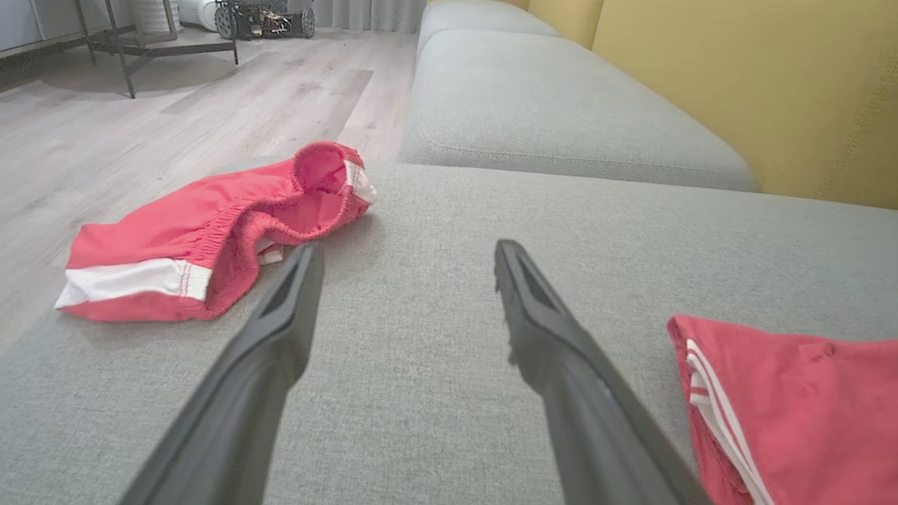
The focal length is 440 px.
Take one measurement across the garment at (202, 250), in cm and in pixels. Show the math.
Actual size ≈ 23.8 cm
Edge pixels: (55, 308), (370, 185)
Size in pixels = √((370 - 55)² + (308 - 185)²) = 338 px
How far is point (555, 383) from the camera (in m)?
0.075
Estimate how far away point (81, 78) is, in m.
2.020
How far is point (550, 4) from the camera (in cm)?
208.6
